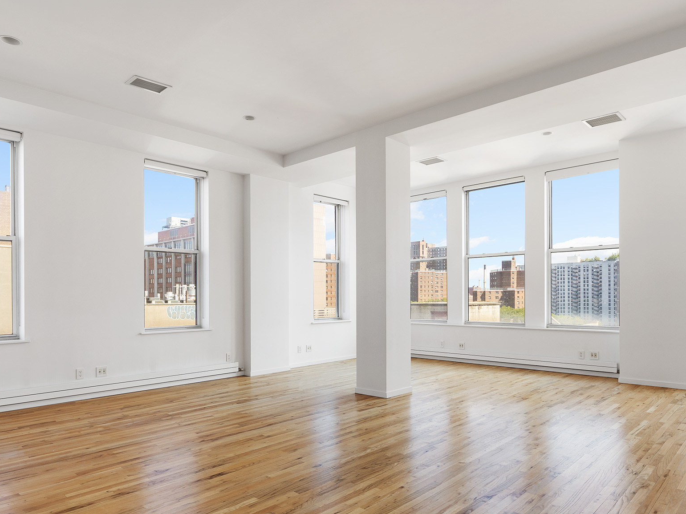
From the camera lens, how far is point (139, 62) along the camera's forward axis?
399 centimetres

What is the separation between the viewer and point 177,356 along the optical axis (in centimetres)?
615

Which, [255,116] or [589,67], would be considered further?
[255,116]

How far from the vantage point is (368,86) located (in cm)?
442

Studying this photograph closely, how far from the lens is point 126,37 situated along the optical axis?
3612 millimetres

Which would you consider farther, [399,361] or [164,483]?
[399,361]

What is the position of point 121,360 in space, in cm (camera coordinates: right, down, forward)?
(-252, 119, 566)

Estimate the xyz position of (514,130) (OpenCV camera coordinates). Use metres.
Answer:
(1.77, -1.30, 5.01)

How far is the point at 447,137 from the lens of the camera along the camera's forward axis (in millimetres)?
5273

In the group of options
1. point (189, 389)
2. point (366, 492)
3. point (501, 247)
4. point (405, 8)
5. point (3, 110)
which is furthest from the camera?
point (501, 247)

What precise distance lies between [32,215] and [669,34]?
19.0ft

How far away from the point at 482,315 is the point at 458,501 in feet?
18.3

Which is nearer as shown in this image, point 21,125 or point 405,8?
point 405,8

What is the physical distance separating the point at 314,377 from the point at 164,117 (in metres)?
3.63

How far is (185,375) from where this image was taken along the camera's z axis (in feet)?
20.2

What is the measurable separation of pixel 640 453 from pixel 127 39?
466cm

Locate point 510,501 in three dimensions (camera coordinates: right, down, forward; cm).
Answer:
(89, 129, 252)

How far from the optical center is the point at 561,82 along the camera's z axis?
154 inches

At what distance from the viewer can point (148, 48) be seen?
3.77 meters

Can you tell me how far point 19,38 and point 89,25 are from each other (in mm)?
608

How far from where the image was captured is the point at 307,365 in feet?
24.8

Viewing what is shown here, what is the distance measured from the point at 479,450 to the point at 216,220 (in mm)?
4579

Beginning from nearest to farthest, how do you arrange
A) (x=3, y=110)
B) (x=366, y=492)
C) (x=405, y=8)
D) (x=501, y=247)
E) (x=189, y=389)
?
(x=366, y=492), (x=405, y=8), (x=3, y=110), (x=189, y=389), (x=501, y=247)
